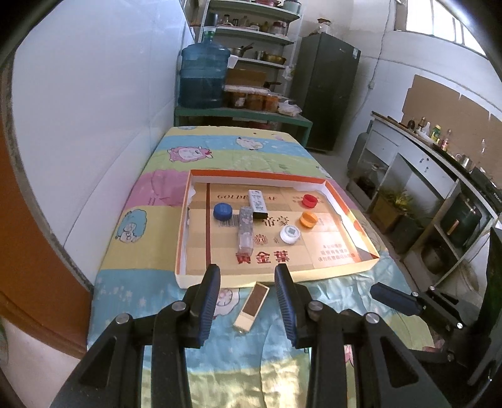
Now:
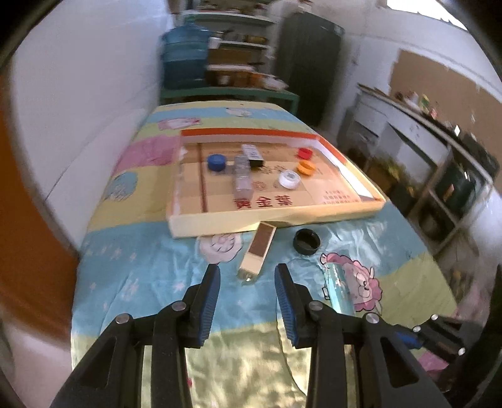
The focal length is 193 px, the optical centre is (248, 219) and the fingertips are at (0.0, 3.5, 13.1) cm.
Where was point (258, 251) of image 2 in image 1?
[251, 311]
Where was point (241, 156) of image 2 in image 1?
[246, 207]
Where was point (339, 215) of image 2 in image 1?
[331, 274]
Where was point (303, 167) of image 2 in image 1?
[306, 218]
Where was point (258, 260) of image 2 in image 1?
[250, 319]
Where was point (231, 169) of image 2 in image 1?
[235, 220]
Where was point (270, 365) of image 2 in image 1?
[250, 400]
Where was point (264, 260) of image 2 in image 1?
[254, 319]
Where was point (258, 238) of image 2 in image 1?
[252, 299]
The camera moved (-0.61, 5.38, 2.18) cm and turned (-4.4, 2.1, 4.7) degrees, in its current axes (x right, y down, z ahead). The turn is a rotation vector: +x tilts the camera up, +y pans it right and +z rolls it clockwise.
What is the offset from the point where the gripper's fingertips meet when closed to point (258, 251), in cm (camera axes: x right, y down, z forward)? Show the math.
In image 1: (251, 311)
Lens distortion: too large to triangulate
Depth ≈ 17.5 cm
Right of the camera = (x − centre x) × depth ÷ focal length = (258 − 248) × 17.5 ÷ 193 = 0.9 cm
Down from the camera = (y − centre y) × depth ÷ focal length = (251 − 219) × 17.5 ÷ 193 = 2.9 cm
From the fingertips = (right, down, depth) − fingertips = (0.9, 2.9, 17.5) − (0.0, 3.5, 13.1) = (0.9, -0.6, 4.4) cm
If I closed now, would that point be between the fingertips? no
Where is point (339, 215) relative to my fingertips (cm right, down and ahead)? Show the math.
In image 1: (331, 274)
Lens distortion: too large to triangulate
Depth ≈ 23.0 cm
Right of the camera ≈ 11.7 cm
Down from the camera ≈ -0.5 cm
From the fingertips = (right, down, depth) − fingertips = (11.7, -0.5, 23.0) − (0.0, 3.5, 13.1) = (11.7, -4.0, 9.9) cm
If I closed now, would that point be between the fingertips? no
